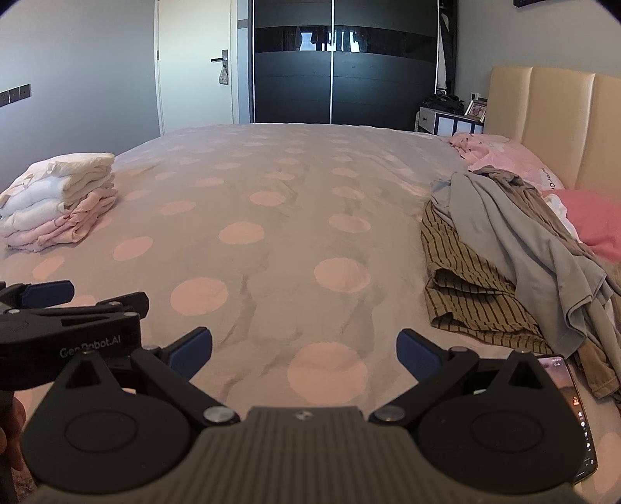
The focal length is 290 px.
the spot at pixel (327, 348) z distance from camera: 0.27 meters
the spot at pixel (536, 285) range from camera: 0.27 meters
spatial distance the spot at pixel (91, 241) to the spot at pixel (197, 32): 2.60 meters
